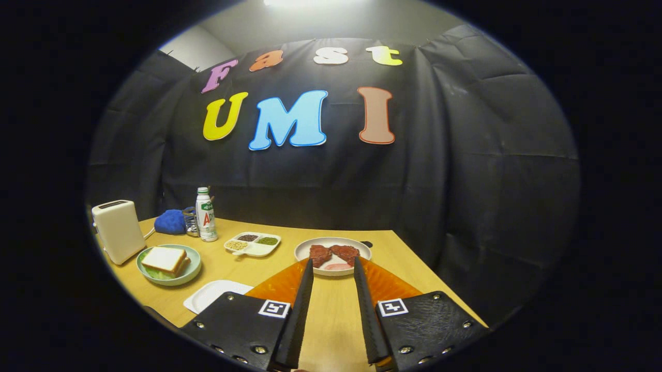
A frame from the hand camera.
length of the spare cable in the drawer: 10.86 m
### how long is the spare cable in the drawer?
10.86 m

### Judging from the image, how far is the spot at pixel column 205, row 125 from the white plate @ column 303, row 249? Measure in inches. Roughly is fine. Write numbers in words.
thirty-seven inches

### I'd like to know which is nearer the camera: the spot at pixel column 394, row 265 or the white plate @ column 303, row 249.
the spot at pixel column 394, row 265

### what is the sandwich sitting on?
it's on a pale green plate on the table.

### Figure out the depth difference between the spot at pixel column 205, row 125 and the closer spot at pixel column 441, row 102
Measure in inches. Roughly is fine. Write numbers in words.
seven inches

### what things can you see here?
a toaster, a sandwich, a bottle, a blue cloth-like thing, a few plates, a divided dish, colourful letters and a black gripper.

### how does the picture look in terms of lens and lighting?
round fisheye view, indoor light, black corners

